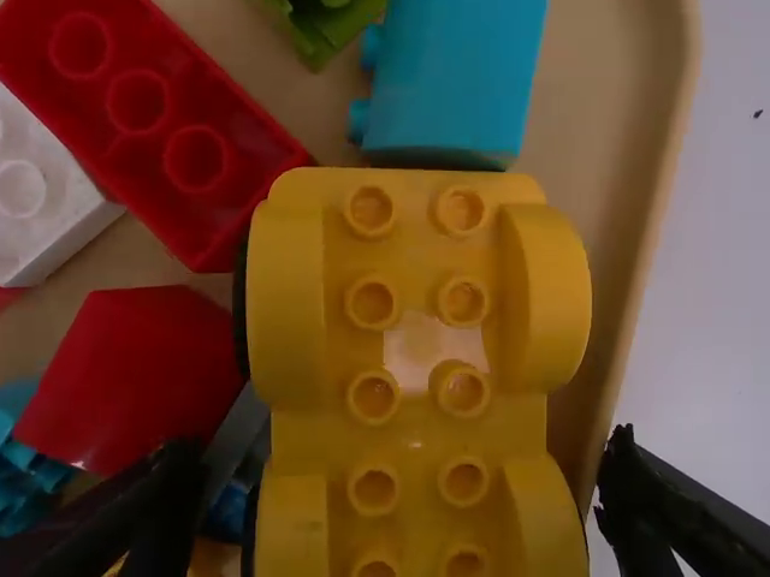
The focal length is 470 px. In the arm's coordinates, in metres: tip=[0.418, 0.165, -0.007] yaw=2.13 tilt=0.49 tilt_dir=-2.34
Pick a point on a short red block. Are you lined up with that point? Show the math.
Short red block: at (138, 374)
Spot straight below the gripper: (397, 463)
Offset right in the picture: about -0.047 m
Offset up in the picture: about 0.019 m
Picture right, in the arm's axes = (cos(yaw), sin(yaw)) = (cos(2.13), sin(2.13)) = (-0.531, 0.848)
Picture up, in the arm's axes = (-sin(yaw), cos(yaw)) = (-0.848, -0.531)
Move = offset right * picture right + offset up * picture up = -0.047 * (-0.531, 0.848) + 0.019 * (-0.848, -0.531) = (0.009, -0.050) m
New position = tip + move = (0.418, 0.165) + (0.009, -0.050) = (0.427, 0.115) m
Length of the move = sqrt(0.009^2 + (-0.050)^2) = 0.051 m
Lined up (within 0.02 m)? 0.051 >= 0.02, so no
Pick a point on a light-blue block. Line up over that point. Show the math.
Light-blue block: at (456, 78)
Spot straight below the gripper: (397, 463)
Offset right in the picture: about 0.013 m
Offset up in the picture: about 0.071 m
Picture right, in the arm's axes = (cos(yaw), sin(yaw)) = (cos(2.13), sin(2.13)) = (-0.531, 0.848)
Picture up, in the arm's axes = (-sin(yaw), cos(yaw)) = (-0.848, -0.531)
Move = offset right * picture right + offset up * picture up = 0.013 * (-0.531, 0.848) + 0.071 * (-0.848, -0.531) = (-0.067, -0.027) m
New position = tip + move = (0.418, 0.165) + (-0.067, -0.027) = (0.351, 0.138) m
Length of the move = sqrt((-0.067)^2 + (-0.027)^2) = 0.072 m
Lined up before moving (within 0.02 m)? 0.072 >= 0.02, so no
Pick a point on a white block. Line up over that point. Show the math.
White block: at (42, 185)
Spot straight below the gripper: (397, 463)
Offset right in the picture: about -0.076 m
Offset up in the picture: about 0.058 m
Picture right, in the arm's axes = (cos(yaw), sin(yaw)) = (cos(2.13), sin(2.13)) = (-0.531, 0.848)
Picture up, in the arm's axes = (-sin(yaw), cos(yaw)) = (-0.848, -0.531)
Move = offset right * picture right + offset up * picture up = -0.076 * (-0.531, 0.848) + 0.058 * (-0.848, -0.531) = (-0.009, -0.095) m
New position = tip + move = (0.418, 0.165) + (-0.009, -0.095) = (0.409, 0.070) m
Length of the move = sqrt((-0.009)^2 + (-0.095)^2) = 0.095 m
Lined up before moving (within 0.02 m)? 0.095 >= 0.02, so no
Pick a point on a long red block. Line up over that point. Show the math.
Long red block: at (138, 101)
Spot straight below the gripper: (397, 463)
Offset right in the picture: about -0.048 m
Offset up in the picture: about 0.072 m
Picture right, in the arm's axes = (cos(yaw), sin(yaw)) = (cos(2.13), sin(2.13)) = (-0.531, 0.848)
Picture up, in the arm's axes = (-sin(yaw), cos(yaw)) = (-0.848, -0.531)
Move = offset right * picture right + offset up * picture up = -0.048 * (-0.531, 0.848) + 0.072 * (-0.848, -0.531) = (-0.036, -0.079) m
New position = tip + move = (0.418, 0.165) + (-0.036, -0.079) = (0.382, 0.086) m
Length of the move = sqrt((-0.036)^2 + (-0.079)^2) = 0.087 m
Lined up before moving (within 0.02 m)? 0.087 >= 0.02, so no
